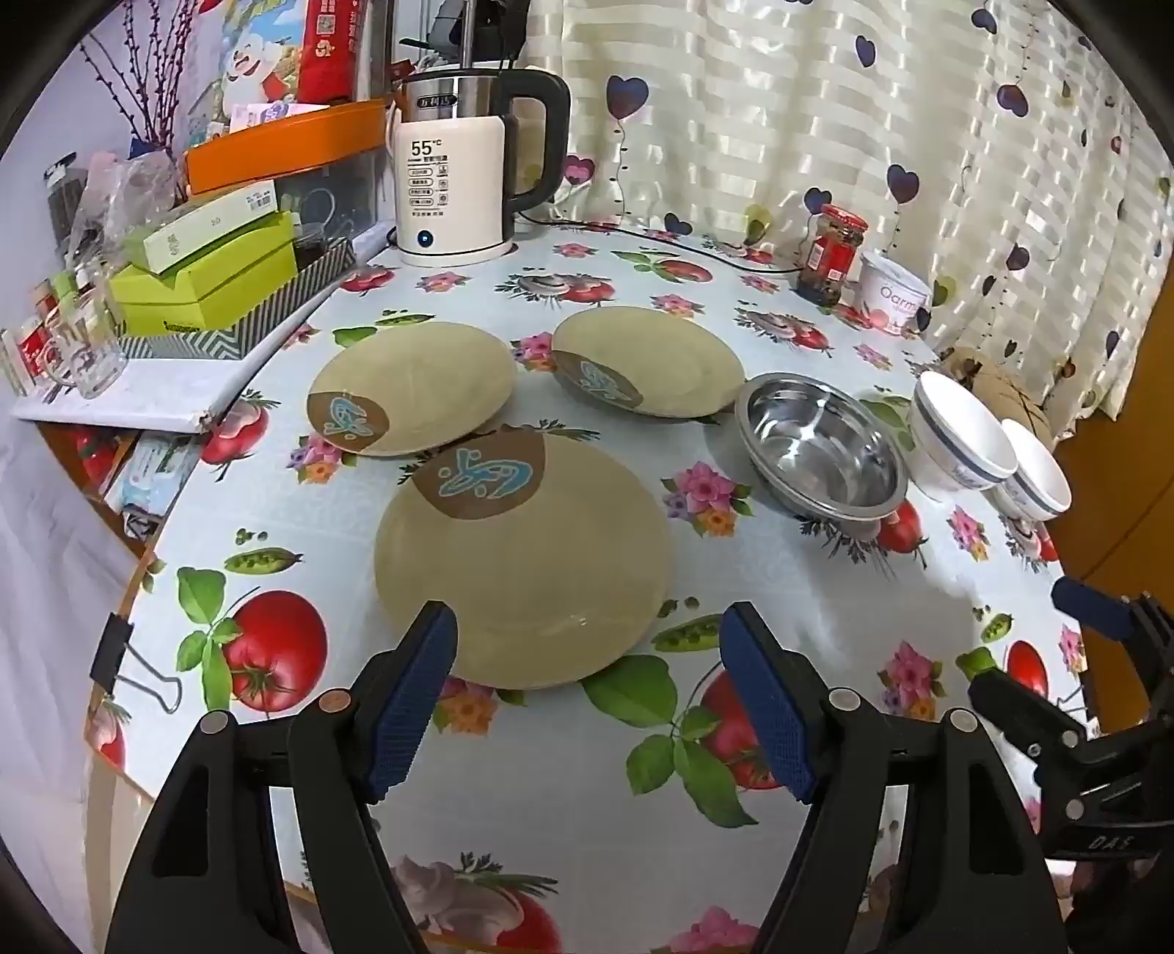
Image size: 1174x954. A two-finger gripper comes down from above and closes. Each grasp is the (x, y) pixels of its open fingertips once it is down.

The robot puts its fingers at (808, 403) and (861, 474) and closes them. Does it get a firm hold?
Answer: No

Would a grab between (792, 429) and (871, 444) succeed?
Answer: No

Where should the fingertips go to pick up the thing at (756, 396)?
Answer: [[834, 478], [903, 522]]

